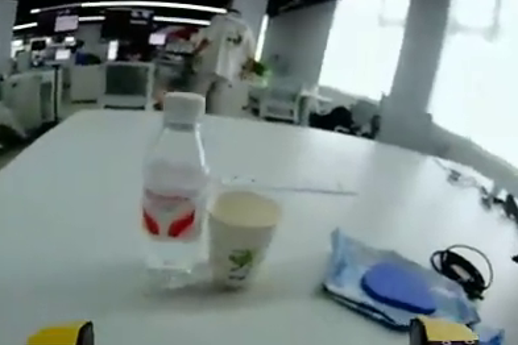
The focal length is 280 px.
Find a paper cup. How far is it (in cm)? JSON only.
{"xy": [241, 235], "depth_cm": 24.3}
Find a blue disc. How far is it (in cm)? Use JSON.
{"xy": [398, 287], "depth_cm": 29.3}
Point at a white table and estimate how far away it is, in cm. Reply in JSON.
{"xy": [58, 237], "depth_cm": 28.4}
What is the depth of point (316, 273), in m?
0.319
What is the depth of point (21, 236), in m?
0.266
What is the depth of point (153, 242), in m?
0.232
